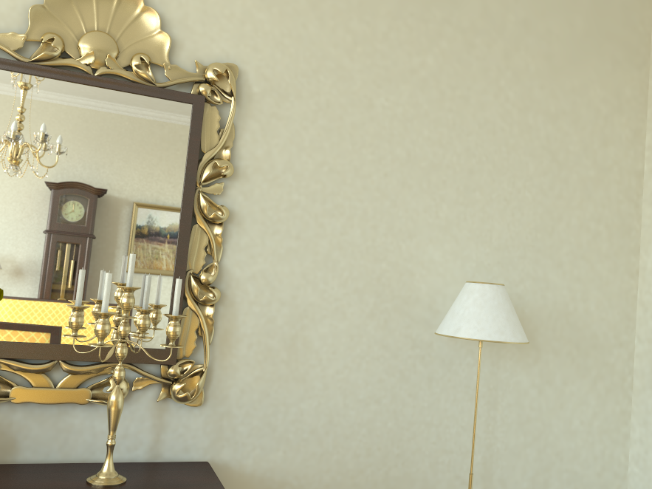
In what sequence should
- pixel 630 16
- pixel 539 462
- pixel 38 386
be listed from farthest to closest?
pixel 630 16 → pixel 539 462 → pixel 38 386

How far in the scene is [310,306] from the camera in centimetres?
276

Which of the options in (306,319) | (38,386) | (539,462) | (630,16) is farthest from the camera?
(630,16)

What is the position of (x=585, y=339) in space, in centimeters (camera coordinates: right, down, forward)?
(129, 47, 324)

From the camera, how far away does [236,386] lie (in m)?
2.65

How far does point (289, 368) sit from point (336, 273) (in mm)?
442

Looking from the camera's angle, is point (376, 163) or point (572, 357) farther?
point (572, 357)

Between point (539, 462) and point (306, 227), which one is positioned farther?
point (539, 462)

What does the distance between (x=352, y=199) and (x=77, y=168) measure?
43.6 inches

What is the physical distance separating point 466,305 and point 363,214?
1.97 feet

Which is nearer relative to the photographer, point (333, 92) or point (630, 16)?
point (333, 92)

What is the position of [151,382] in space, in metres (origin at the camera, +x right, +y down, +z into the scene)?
(-0.66, 0.52, 2.51)

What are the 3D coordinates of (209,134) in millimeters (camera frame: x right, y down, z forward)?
(-461, -434, 2596)

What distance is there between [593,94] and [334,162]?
1.48m

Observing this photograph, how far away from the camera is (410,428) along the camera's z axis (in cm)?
290

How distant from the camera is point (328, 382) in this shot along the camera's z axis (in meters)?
2.78

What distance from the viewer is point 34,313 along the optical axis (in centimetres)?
236

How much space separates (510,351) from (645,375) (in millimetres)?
774

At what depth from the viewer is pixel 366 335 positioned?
9.32ft

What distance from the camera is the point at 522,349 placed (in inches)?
123

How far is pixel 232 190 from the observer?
266 cm

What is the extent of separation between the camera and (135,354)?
246cm

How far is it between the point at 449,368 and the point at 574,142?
1308 millimetres
